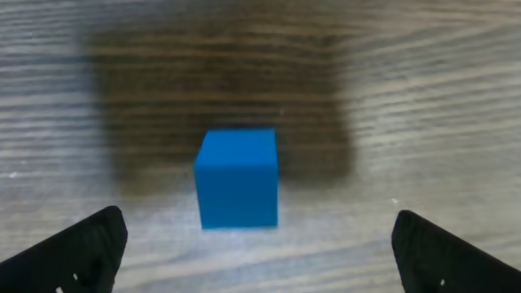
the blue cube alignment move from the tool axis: left by 0.007 m, up by 0.023 m
